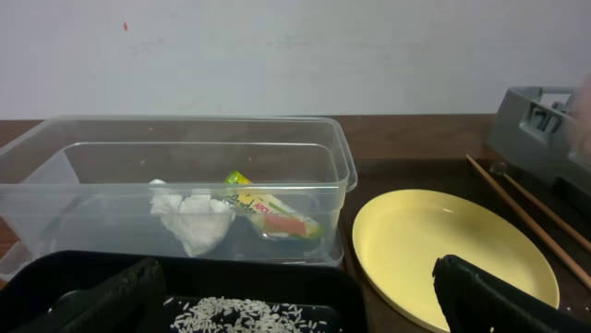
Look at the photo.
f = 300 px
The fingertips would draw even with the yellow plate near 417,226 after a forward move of 209 millimeters.
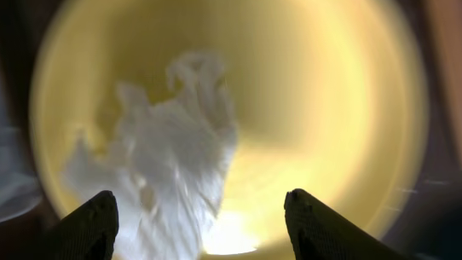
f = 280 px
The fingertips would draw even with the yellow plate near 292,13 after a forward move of 82 millimeters.
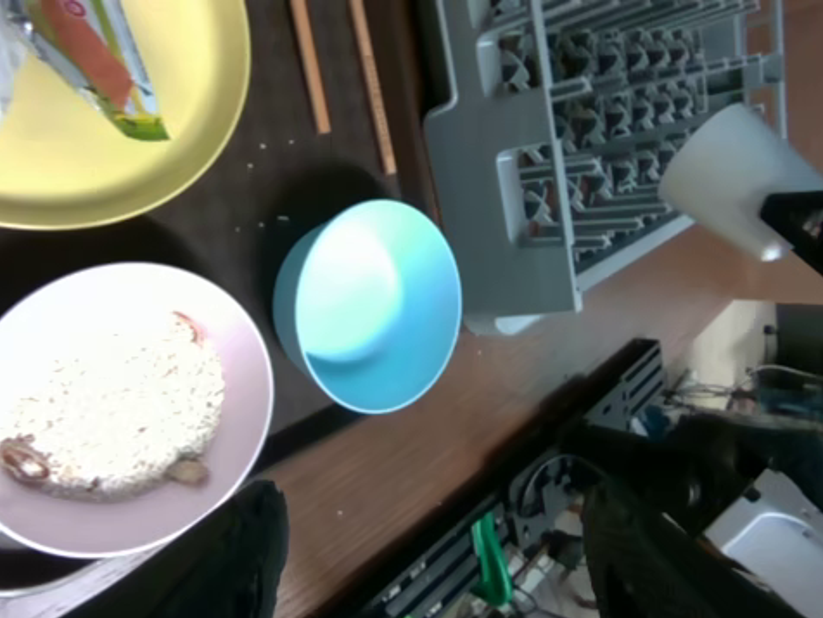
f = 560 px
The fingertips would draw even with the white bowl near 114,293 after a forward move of 146 millimeters.
